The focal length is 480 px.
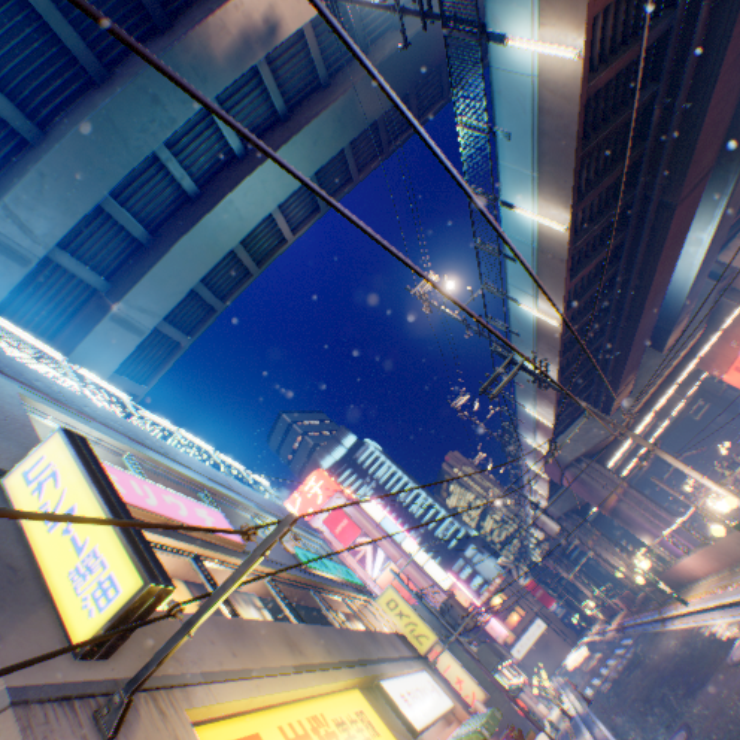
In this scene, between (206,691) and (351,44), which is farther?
(206,691)

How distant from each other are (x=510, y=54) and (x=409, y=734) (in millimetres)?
15450

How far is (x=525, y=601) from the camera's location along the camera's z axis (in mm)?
66639

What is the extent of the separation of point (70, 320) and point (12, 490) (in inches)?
729

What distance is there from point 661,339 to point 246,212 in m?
24.8

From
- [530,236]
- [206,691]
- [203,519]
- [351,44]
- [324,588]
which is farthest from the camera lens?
[530,236]

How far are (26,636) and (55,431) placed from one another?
2.42 meters

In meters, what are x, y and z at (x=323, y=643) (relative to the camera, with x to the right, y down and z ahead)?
(-0.94, 5.53, 9.43)

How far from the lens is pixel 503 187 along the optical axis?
15071 millimetres

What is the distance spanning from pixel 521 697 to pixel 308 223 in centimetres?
3673

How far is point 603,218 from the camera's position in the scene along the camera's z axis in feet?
51.6

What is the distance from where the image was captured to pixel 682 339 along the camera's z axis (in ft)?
97.9

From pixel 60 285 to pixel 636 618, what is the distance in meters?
36.3

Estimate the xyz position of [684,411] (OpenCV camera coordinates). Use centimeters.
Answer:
(4177, 556, 6304)

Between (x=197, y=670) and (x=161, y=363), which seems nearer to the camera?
(x=197, y=670)

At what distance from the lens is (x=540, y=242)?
51.7 ft

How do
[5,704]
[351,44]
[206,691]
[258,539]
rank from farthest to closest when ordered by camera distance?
[258,539] > [206,691] > [5,704] > [351,44]

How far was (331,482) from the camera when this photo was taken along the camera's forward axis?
5704 centimetres

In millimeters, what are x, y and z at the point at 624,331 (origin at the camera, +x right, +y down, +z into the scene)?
(11612, -1696, 21781)

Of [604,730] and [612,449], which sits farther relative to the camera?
[612,449]

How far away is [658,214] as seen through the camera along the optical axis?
52.3 ft

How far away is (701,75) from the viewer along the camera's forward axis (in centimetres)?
1212

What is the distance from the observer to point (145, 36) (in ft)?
58.7
